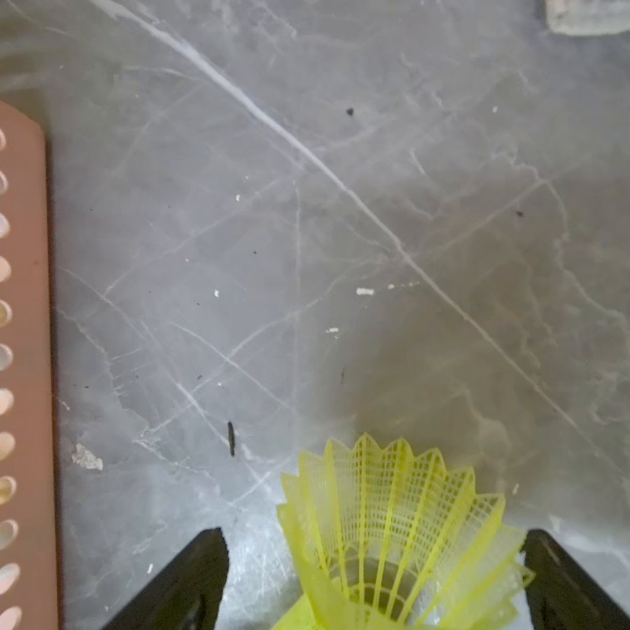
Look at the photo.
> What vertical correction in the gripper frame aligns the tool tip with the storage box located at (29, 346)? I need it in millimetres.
Up by 20 mm.
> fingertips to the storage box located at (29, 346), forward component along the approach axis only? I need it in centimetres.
Roughly 6 cm.
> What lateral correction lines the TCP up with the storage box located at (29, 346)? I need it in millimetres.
Left by 131 mm.
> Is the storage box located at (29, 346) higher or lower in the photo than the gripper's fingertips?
Higher.
